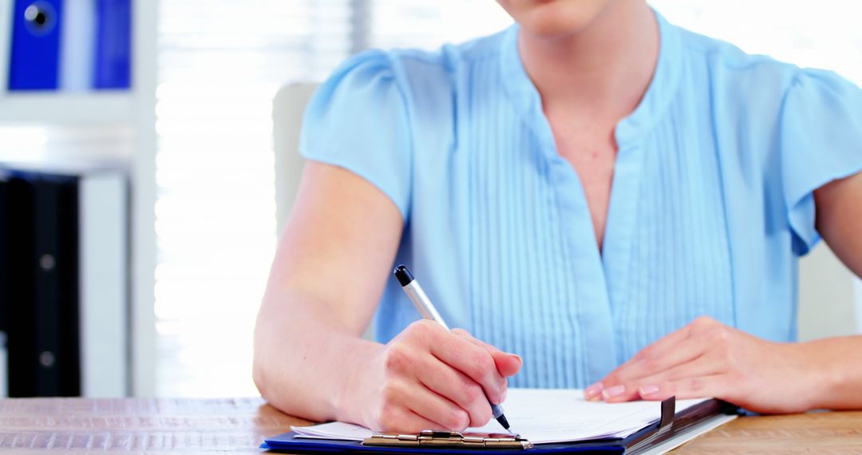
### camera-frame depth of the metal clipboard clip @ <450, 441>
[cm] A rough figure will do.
102

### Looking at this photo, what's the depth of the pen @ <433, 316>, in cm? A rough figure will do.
111

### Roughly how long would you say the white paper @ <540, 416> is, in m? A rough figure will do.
0.30

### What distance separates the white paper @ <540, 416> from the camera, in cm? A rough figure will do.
111

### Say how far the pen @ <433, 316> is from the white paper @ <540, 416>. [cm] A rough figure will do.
11

